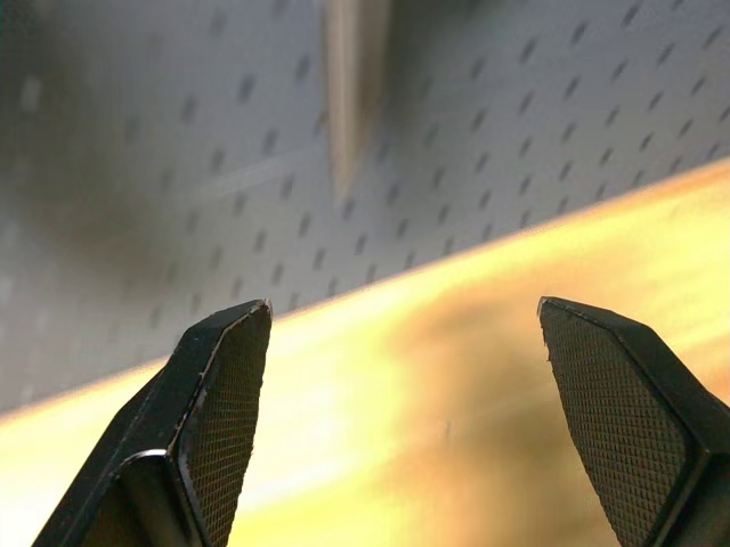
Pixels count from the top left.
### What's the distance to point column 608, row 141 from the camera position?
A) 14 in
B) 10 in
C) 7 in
B

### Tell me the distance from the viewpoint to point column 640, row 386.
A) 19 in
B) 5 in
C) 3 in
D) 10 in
C

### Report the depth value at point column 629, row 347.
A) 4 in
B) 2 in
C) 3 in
C

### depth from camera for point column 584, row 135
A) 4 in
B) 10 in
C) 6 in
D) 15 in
B

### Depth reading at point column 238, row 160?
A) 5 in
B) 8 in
B

